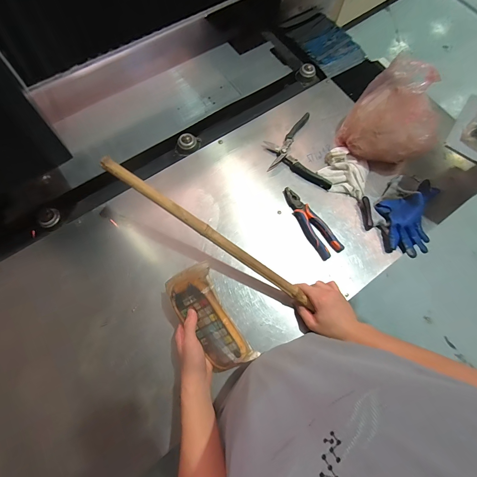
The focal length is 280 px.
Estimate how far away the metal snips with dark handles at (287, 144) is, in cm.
73.9
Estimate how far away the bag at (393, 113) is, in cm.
67.8
